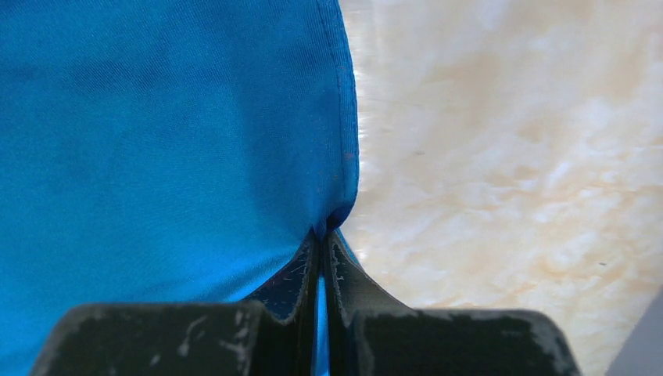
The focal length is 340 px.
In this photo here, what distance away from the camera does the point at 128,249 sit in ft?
0.46

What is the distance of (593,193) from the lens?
0.528 ft

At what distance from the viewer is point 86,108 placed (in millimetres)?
110

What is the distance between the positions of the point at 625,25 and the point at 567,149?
4.8cm

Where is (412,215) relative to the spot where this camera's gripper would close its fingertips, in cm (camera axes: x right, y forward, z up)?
(4.0, 0.4, 0.9)

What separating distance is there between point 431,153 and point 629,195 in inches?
4.40

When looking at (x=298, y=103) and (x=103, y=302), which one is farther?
(x=103, y=302)

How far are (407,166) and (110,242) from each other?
0.412 feet

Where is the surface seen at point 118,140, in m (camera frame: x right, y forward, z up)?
(-0.074, 0.116, 0.017)

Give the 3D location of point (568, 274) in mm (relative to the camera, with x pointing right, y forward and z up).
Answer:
(135, 191, -48)

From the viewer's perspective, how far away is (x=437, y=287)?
181 millimetres

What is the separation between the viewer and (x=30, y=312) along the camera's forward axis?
0.15 metres

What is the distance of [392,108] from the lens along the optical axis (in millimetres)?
125

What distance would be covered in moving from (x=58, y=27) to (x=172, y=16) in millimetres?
33

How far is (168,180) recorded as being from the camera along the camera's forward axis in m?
0.13

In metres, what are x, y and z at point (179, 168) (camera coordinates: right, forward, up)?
(-0.056, 0.125, 0.008)

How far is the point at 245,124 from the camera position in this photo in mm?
119

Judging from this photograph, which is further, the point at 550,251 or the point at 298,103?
the point at 550,251

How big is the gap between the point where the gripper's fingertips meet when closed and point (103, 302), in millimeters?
108

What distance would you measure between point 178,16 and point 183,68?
15mm

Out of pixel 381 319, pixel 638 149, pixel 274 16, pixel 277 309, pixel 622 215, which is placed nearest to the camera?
pixel 381 319

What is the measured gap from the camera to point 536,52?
12.1 cm

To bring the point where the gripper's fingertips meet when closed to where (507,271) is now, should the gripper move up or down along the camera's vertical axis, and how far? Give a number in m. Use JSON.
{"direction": "down", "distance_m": 0.024}

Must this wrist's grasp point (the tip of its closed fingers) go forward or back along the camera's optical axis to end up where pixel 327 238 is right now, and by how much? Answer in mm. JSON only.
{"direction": "back", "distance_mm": 20}

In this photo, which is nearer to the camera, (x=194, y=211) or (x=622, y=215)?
(x=194, y=211)

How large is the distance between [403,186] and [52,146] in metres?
0.13

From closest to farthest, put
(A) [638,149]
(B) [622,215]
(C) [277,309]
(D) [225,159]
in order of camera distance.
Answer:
1. (C) [277,309]
2. (D) [225,159]
3. (A) [638,149]
4. (B) [622,215]
